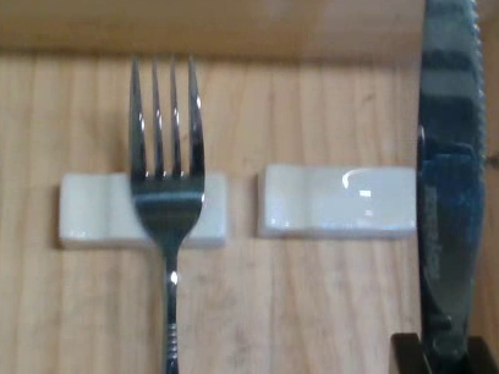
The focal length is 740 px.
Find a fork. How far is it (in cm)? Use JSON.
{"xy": [166, 197], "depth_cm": 33.4}
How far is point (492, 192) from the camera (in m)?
0.343
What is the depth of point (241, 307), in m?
0.353
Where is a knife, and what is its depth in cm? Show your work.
Pixel: (450, 171)
Edges: (417, 170), (483, 170)
Span in pixels = 483 − 417 = 66 px
True span ≈ 1.5 cm
Distance = focal length × true span / span in pixels = 740 × 1.5 / 66 = 16.8 cm
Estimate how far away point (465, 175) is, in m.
0.171
